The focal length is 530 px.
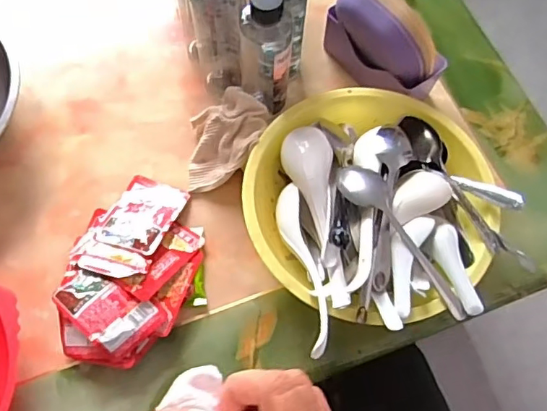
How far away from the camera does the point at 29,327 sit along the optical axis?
1.748 feet

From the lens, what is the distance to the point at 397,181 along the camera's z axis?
0.564 m

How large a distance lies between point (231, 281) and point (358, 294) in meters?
0.144

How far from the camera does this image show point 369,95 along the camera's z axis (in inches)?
23.15

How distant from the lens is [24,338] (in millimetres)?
525

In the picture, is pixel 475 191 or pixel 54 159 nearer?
pixel 475 191

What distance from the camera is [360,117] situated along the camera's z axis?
0.604 m

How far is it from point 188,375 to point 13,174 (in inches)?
16.59

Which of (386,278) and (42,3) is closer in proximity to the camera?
(386,278)

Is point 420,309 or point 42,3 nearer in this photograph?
point 420,309

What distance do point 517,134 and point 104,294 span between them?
502mm

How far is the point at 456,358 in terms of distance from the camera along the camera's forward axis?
1.030 meters

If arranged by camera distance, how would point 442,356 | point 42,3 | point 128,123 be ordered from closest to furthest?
point 128,123, point 42,3, point 442,356

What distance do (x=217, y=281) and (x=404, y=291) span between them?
0.638 ft

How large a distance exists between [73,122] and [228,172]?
0.686 ft

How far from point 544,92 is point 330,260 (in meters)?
0.972

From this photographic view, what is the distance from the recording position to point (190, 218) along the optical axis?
596mm

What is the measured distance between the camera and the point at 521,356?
1.014m

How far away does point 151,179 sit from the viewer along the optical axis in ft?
1.986

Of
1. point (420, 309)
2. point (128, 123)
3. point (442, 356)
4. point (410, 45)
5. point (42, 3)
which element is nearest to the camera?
point (420, 309)

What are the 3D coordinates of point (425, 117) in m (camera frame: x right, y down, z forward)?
(0.163, -0.094, 0.584)

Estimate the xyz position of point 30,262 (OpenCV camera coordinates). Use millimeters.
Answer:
(-262, 61, 564)

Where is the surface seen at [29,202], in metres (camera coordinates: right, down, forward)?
(-0.277, -0.003, 0.594)
